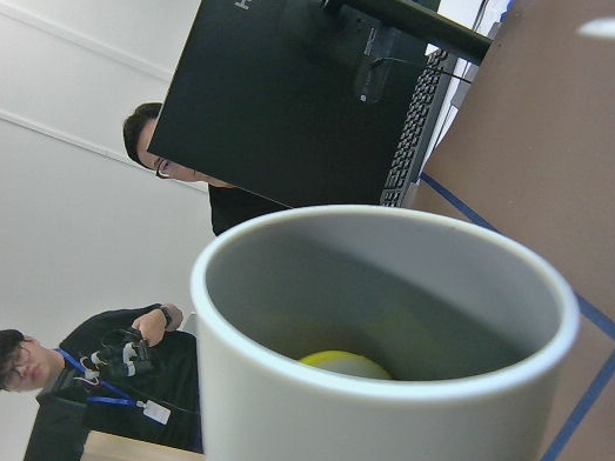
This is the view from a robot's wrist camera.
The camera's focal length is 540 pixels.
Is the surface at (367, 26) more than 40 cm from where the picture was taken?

yes

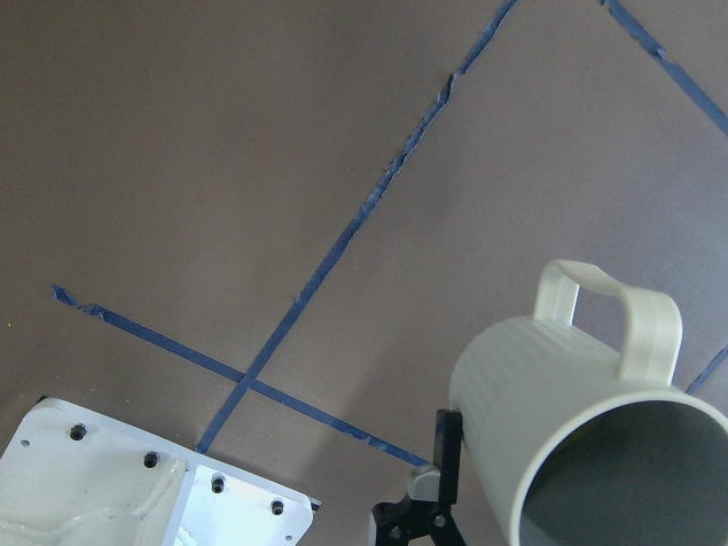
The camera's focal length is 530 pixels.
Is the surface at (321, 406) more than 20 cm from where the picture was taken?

yes

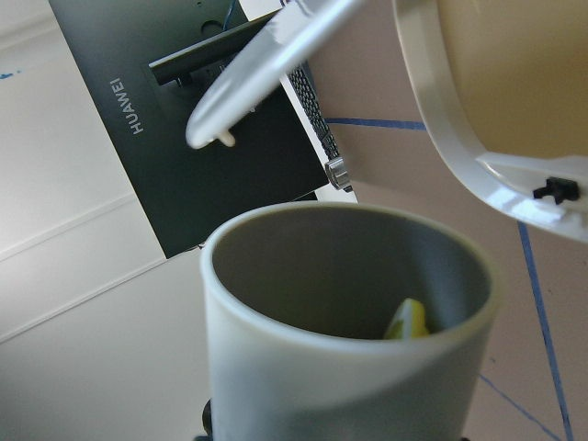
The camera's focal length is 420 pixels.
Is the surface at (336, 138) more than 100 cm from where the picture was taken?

no

